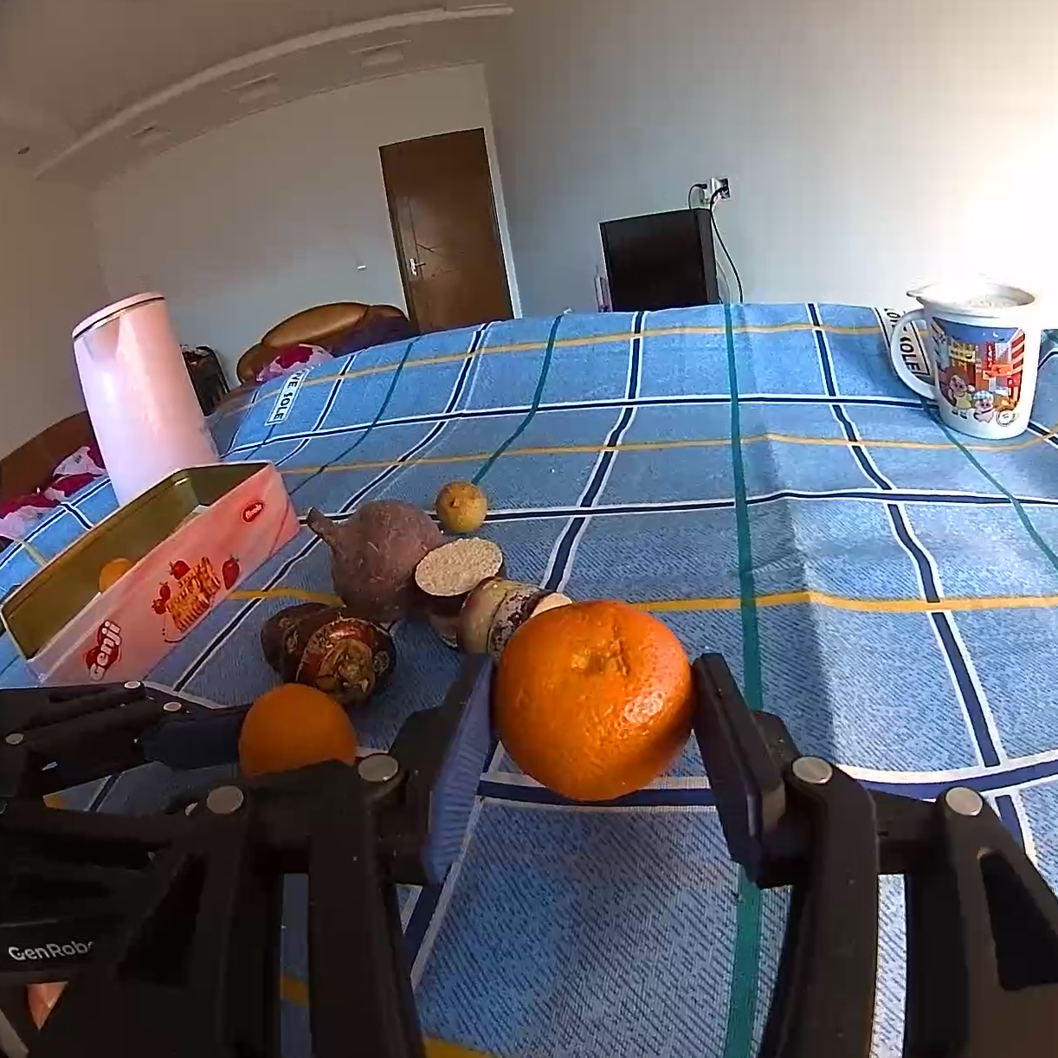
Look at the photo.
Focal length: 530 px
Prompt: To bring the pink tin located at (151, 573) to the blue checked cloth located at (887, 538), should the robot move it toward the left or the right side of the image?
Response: right

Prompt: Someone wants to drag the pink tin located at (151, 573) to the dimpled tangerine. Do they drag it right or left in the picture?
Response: right

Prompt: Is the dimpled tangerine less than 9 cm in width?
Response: Yes

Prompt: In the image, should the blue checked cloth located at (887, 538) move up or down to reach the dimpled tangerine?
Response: down

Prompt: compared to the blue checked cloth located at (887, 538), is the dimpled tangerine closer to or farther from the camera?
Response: closer

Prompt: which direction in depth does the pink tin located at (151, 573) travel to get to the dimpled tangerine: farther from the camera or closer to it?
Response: closer

